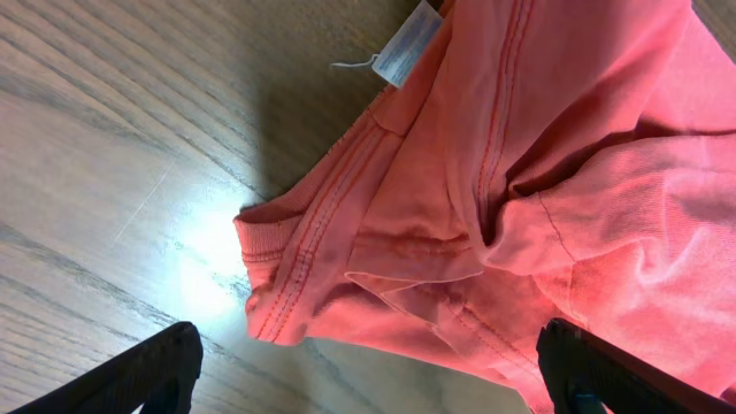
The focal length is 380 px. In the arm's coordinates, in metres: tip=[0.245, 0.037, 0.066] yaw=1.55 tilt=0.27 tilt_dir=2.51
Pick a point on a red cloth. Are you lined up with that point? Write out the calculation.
Red cloth: pixel (518, 199)
Where the gripper would land: (344, 249)
Gap right in the picture ~ 0.070 m
Gap up in the picture ~ 0.023 m
Picture right, in the arm's axes = (cos(yaw), sin(yaw)) = (cos(1.55), sin(1.55)) = (0.021, 1.000)
Picture up, in the arm's axes = (-sin(yaw), cos(yaw)) = (-1.000, 0.021)
Move = gap right * picture right + gap up * picture up = 0.070 * (0.021, 1.000) + 0.023 * (-1.000, 0.021) = (-0.022, 0.070) m
New position = tip + move = (0.245, 0.037) + (-0.022, 0.070) = (0.223, 0.107) m
Distance to move = sqrt((-0.022)**2 + 0.070**2) = 0.073 m
Lined up (within 0.02 m)? 0.073 >= 0.02, so no
